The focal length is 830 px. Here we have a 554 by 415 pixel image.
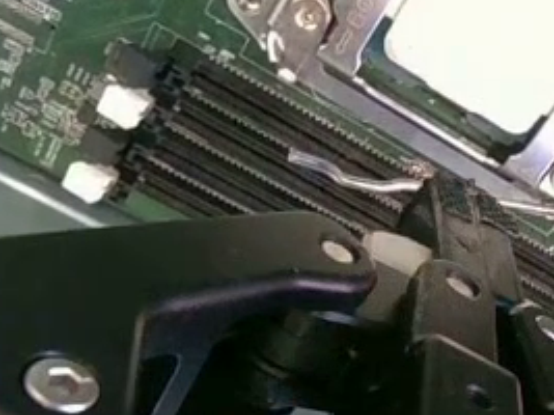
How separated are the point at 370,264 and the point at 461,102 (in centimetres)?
7.7

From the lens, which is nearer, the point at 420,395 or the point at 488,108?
the point at 420,395

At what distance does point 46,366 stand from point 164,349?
0.060 ft

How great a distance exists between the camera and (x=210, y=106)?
19.3 centimetres

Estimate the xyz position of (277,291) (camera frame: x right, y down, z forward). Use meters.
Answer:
(0.000, 0.010, 0.100)

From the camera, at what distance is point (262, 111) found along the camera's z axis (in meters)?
0.190

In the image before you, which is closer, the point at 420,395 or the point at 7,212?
the point at 420,395

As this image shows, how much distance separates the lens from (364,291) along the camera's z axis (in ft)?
0.357

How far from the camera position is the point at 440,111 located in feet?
0.610

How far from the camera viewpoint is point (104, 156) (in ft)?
0.607

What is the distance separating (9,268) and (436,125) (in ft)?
0.402

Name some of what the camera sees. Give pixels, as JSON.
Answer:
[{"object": "wire locking lever", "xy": [341, 173]}]

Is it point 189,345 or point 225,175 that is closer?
point 189,345

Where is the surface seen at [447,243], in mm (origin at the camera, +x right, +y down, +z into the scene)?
(28, 6, 133)

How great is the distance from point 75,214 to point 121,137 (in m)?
0.029

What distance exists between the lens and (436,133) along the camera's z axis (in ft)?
0.612

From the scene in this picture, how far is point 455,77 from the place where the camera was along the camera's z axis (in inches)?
6.92

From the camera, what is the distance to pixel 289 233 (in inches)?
4.34
